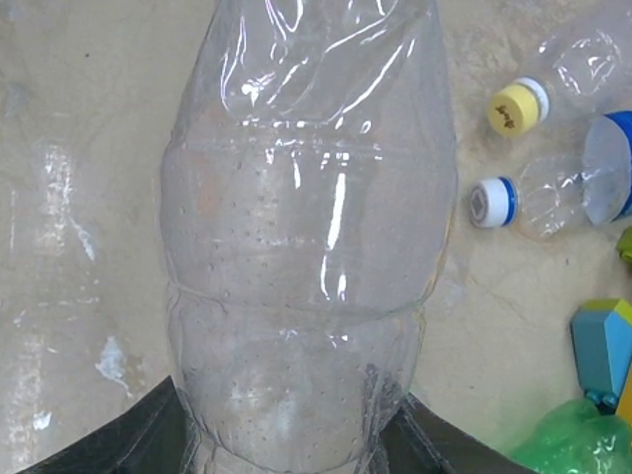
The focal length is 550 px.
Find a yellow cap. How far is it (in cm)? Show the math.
Location: (514, 113)
Endpoints: (501, 90), (525, 130)
Apparent size = √((525 - 501)² + (130 - 90)²) = 47 px
Actual size ≈ 2.9 cm
Distance = focal length × actual size / apparent size = 550 × 2.9 / 47 = 33.9 cm
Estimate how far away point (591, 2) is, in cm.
40.1
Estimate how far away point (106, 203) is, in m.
0.31
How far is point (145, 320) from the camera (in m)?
0.31
